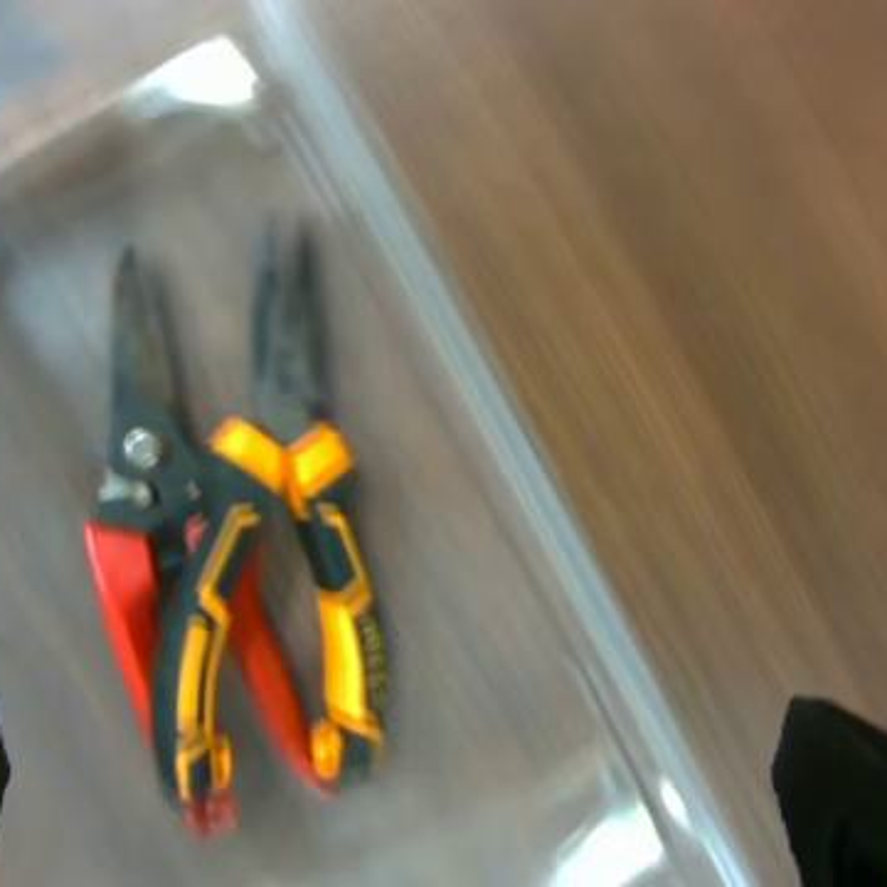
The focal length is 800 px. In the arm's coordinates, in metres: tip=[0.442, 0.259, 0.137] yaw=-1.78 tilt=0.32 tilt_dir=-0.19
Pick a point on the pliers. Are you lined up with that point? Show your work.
Pliers: at (188, 496)
Going straight down, the gripper lands at: (398, 502)
Offset right in the image ≈ -0.060 m
Offset up in the image ≈ 0.004 m
Image right, in the arm's axes = (cos(yaw), sin(yaw)) = (cos(-1.78), sin(-1.78)) = (-0.208, -0.978)
Image up, in the arm's axes = (-sin(yaw), cos(yaw)) = (0.978, -0.208)
Move = offset right × image right + offset up × image up = -0.060 × (-0.208, -0.978) + 0.004 × (0.978, -0.208) = (0.016, 0.058) m
Goal = tip + move = (0.442, 0.259) + (0.016, 0.058) = (0.458, 0.317) m
Distance to move = √(0.016² + 0.058²) = 0.060 m
Lined up (within 0.02 m)? 0.060 ≥ 0.02, so no
